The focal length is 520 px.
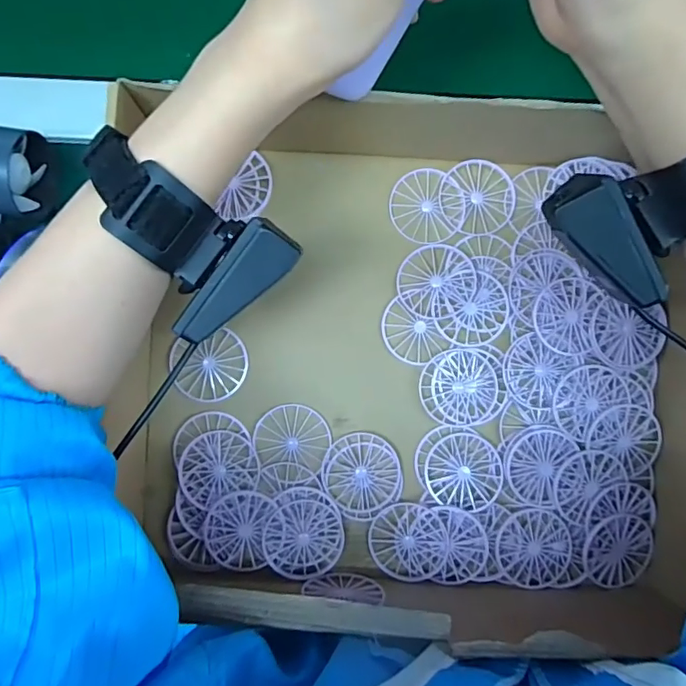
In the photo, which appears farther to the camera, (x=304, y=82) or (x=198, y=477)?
(x=198, y=477)

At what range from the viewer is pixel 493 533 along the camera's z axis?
13.36 inches

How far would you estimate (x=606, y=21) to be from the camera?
0.652ft

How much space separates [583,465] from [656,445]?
0.05m

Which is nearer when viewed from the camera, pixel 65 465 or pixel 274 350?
pixel 65 465

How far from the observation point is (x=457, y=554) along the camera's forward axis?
0.34 m

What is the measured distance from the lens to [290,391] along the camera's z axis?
0.40 metres

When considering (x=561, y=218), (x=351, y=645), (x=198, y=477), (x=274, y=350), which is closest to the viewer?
(x=561, y=218)

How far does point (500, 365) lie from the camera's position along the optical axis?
0.35 metres

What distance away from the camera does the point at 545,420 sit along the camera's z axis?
0.34 meters

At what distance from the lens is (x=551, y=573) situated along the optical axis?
340 mm

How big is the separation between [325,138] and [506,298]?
0.539 feet

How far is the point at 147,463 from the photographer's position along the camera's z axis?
0.34m

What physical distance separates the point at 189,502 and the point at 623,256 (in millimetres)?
285

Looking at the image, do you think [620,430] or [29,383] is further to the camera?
[620,430]

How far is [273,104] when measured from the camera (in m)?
0.22

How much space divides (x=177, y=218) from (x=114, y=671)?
0.565ft

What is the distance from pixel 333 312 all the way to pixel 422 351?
0.09 m

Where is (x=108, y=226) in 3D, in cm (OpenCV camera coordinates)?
(-9.7, -4.8, 21.7)

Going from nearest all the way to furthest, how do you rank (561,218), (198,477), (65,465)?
(65,465) < (561,218) < (198,477)

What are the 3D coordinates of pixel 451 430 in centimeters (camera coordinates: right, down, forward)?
(7.2, 5.8, 34.6)

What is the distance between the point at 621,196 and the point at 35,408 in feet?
0.86

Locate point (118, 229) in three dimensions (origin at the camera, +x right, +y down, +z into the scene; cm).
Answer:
(-9.3, -4.7, 21.8)
